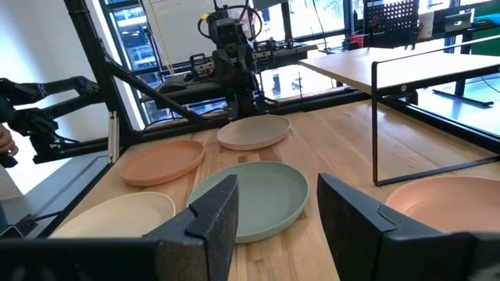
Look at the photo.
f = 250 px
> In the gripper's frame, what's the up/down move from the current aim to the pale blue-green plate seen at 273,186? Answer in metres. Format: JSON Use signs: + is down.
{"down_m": 0.162}
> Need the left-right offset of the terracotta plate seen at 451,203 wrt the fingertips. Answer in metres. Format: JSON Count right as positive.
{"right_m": 0.240}
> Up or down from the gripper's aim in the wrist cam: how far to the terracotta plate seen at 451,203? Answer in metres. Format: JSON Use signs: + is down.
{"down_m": 0.131}
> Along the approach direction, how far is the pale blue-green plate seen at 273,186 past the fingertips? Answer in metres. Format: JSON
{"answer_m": 0.268}
